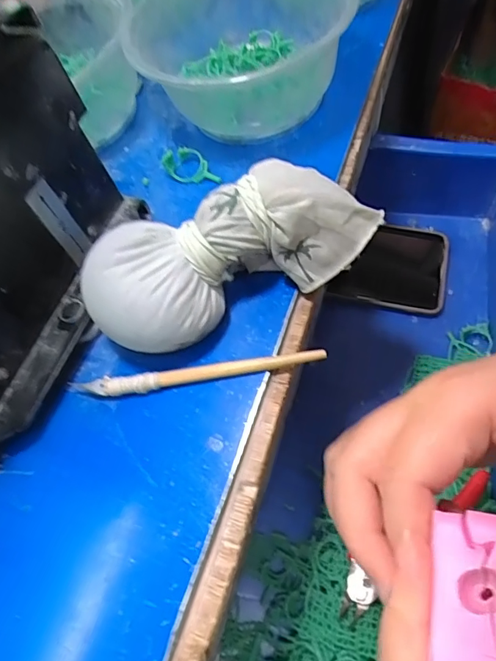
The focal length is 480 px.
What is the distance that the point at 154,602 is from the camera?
191 mm

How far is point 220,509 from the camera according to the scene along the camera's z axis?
0.201 meters

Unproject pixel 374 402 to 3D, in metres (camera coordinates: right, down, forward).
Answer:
(0.095, 0.054, 0.356)

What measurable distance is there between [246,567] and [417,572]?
0.655 ft

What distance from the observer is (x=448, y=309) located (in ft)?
1.244

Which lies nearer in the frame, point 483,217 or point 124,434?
point 124,434

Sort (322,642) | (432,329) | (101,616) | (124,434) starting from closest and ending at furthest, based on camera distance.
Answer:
(101,616) < (124,434) < (322,642) < (432,329)

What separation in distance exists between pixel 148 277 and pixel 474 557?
159mm

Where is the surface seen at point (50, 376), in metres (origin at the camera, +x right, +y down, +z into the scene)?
(-0.094, 0.021, 0.233)

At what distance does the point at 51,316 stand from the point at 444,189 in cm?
31.9

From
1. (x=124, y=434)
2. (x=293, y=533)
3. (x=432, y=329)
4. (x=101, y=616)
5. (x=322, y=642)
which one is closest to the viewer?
(x=101, y=616)

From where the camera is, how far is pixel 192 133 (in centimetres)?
31.5

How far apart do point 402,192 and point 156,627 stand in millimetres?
359

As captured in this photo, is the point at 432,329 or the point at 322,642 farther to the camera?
the point at 432,329

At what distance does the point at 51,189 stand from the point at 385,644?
220mm

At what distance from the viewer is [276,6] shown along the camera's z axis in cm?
30.8

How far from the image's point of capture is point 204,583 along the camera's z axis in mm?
193

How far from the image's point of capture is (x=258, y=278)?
24.9 cm

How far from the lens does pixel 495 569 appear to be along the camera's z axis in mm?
132

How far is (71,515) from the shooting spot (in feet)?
0.702

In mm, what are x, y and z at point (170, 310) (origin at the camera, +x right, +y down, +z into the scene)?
(-34, -9, 213)

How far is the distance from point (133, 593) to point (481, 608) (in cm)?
12.8

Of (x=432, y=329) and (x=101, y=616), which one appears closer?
(x=101, y=616)
